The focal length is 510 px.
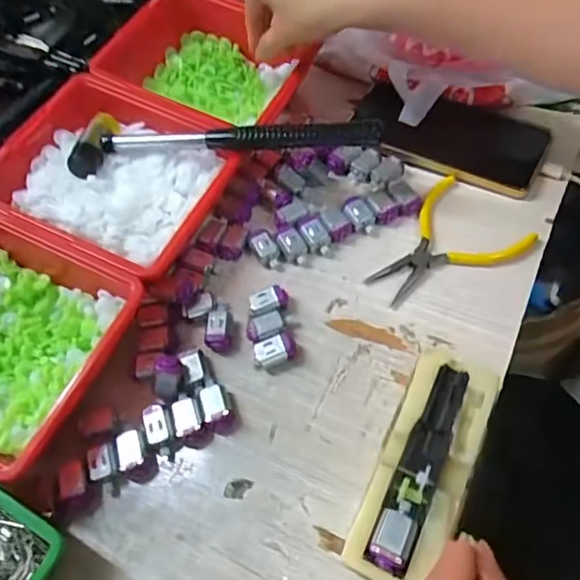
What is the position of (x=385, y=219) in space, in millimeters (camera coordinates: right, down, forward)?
(78, -58, 415)

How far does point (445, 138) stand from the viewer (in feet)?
1.602

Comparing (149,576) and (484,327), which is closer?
(149,576)

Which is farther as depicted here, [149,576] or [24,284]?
[24,284]

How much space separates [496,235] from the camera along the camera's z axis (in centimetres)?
39.1

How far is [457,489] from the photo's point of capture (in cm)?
28.0

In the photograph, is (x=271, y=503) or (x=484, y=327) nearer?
(x=271, y=503)

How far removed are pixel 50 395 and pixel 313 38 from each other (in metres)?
0.319

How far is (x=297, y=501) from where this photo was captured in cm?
31.1

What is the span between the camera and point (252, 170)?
43.5cm

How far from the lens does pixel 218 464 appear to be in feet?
1.076

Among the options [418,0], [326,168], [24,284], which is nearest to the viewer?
[418,0]

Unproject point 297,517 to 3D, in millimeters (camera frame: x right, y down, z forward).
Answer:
(5, 137, 307)

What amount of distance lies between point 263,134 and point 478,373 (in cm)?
22.6

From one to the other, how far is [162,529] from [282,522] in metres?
0.074

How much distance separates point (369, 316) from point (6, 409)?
0.251m

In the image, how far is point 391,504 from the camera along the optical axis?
27.9cm

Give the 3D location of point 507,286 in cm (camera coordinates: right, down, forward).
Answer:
(15.7, -0.2, 36.7)

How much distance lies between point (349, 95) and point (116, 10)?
0.944 ft

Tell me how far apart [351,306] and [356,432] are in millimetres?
93

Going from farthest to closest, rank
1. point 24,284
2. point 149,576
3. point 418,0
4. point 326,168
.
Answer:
point 326,168 → point 24,284 → point 418,0 → point 149,576

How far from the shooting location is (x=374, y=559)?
0.262m

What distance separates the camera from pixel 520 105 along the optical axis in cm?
44.8
